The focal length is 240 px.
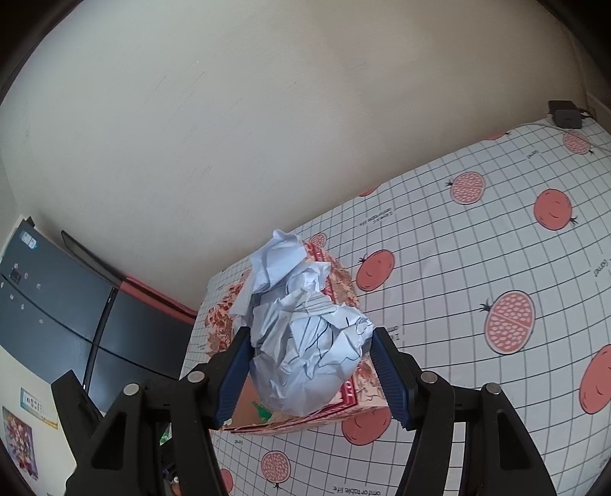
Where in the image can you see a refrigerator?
(57,324)

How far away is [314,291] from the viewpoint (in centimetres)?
10.3

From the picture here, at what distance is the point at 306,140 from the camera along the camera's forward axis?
0.438 m

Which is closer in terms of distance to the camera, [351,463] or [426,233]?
[351,463]

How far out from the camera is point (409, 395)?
0.063 m

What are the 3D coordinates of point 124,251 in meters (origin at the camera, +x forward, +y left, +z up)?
(0.821, 0.830, 0.081)

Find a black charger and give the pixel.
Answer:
(564, 114)

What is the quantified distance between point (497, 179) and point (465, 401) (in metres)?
0.349

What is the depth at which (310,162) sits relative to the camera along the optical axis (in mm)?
479

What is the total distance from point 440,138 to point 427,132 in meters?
0.030

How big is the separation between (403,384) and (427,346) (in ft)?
0.666

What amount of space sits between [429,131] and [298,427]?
0.536m

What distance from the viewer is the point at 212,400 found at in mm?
63

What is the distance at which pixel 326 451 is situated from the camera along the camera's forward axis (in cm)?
23.7

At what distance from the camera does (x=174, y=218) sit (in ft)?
2.123

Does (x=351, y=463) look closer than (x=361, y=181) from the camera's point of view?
Yes

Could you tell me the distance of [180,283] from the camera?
991 mm

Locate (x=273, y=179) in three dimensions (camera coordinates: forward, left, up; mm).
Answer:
(529, 84, 213)
